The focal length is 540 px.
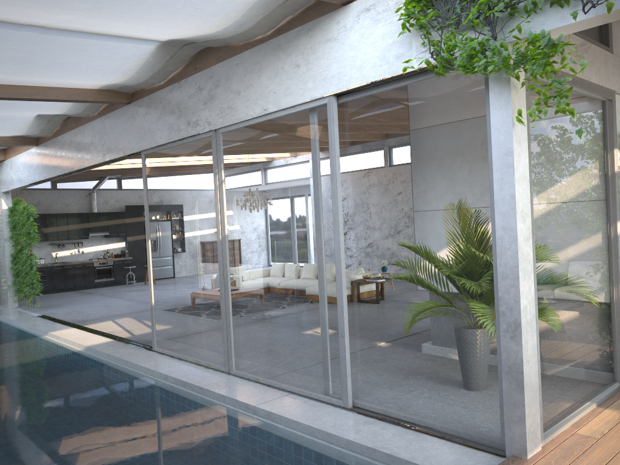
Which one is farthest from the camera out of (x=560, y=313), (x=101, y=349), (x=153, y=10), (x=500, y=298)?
(x=101, y=349)

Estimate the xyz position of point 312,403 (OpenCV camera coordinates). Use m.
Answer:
(0.02, 1.56, 4.89)

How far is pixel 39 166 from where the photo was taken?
10539 mm

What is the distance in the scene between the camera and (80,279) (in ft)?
52.0

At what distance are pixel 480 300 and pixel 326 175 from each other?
1.73m

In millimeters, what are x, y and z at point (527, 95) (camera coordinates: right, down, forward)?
(1480, -928, 3651)

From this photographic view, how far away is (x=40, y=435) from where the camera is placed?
4623 millimetres

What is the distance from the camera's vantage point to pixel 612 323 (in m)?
4.78

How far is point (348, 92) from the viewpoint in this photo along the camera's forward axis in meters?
4.57

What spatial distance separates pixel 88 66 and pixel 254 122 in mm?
2064

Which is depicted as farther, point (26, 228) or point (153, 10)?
point (26, 228)

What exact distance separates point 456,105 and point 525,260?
1.19 meters

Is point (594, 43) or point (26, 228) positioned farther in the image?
point (26, 228)

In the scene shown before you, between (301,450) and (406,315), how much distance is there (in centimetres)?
131

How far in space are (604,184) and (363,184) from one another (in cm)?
214

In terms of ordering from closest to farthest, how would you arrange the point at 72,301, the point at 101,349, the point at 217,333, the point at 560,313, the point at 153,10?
the point at 560,313 < the point at 153,10 < the point at 217,333 < the point at 101,349 < the point at 72,301

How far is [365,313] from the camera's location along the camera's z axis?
4.60 metres

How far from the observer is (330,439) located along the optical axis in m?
4.19

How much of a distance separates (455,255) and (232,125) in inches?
115

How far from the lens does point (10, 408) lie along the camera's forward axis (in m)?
5.39

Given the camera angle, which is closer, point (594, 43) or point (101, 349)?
point (594, 43)

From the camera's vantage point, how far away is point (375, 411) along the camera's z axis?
4557 millimetres

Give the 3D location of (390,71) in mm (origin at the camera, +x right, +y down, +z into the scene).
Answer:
(624, -1246, 4147)
